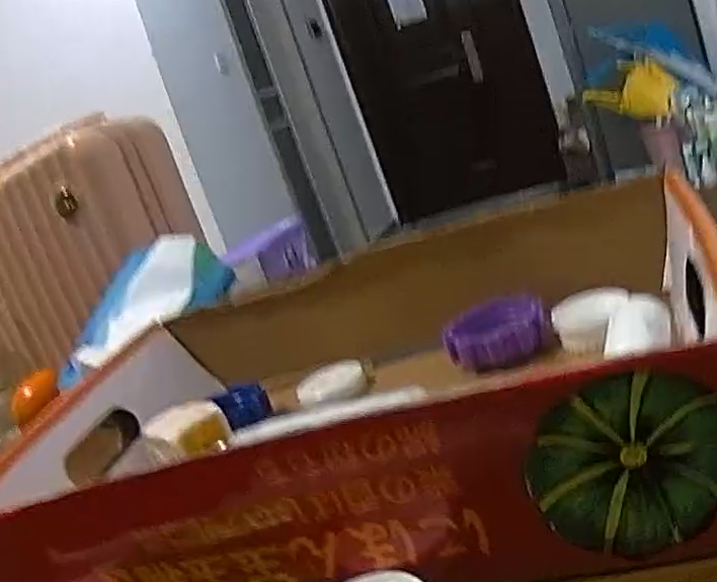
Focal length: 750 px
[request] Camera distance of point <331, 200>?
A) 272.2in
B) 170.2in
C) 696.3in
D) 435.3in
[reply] B)
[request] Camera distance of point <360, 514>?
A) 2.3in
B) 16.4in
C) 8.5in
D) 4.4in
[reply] C)
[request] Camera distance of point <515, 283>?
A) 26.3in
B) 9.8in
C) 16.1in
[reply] C)
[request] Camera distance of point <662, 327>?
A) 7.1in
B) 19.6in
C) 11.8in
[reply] C)
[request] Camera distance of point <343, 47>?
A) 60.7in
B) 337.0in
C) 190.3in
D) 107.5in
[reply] C)
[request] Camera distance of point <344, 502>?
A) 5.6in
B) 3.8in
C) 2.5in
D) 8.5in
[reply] D)
